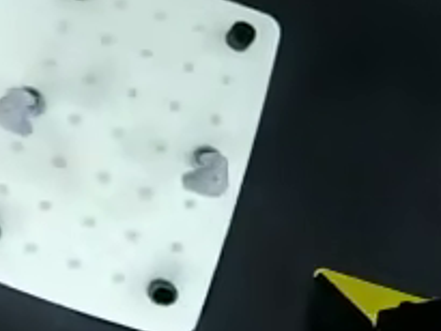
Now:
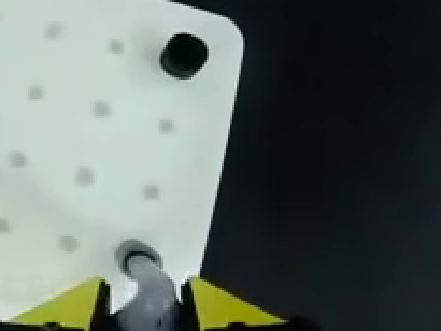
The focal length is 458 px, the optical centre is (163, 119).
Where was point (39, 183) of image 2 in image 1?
[145, 108]
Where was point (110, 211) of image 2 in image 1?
[189, 129]
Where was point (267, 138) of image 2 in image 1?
[293, 96]
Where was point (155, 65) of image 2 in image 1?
[222, 41]
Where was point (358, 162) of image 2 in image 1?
[356, 120]
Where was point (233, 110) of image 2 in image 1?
[271, 74]
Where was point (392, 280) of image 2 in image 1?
[382, 209]
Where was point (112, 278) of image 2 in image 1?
[187, 173]
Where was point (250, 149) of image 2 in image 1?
[282, 102]
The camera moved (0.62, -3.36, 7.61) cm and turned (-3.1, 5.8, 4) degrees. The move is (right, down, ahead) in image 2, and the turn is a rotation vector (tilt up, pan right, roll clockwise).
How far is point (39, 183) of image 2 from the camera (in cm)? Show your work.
In image 1: (145, 108)
Lens distortion: small
With the camera's turn undone = (145, 108) rotated by (3.1, -5.8, -4) degrees = (97, 86)
Disparity in y = 86 - 183 = -97 px
Pixels from centre = 86 - 119 = -33 px
Depth = (focal length * move down - pixels from centre * move ahead) / disparity = (458 * (-3.36) - (-33) * 7.61) / (-97) = (-1538.88 - (-251.13)) / (-97) = -1287.75 / (-97) = 13.3 cm
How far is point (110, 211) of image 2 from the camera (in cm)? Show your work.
In image 1: (189, 129)
Lens distortion: small
With the camera's turn undone = (189, 129) rotated by (3.1, -5.8, -4) degrees = (142, 104)
Disparity in y = 104 - 211 = -107 px
Pixels from centre = 104 - 119 = -15 px
Depth = (focal length * move down - pixels from centre * move ahead) / disparity = (458 * (-3.36) - (-15) * 7.61) / (-107) = (-1538.88 - (-114.15)) / (-107) = -1424.73 / (-107) = 13.3 cm
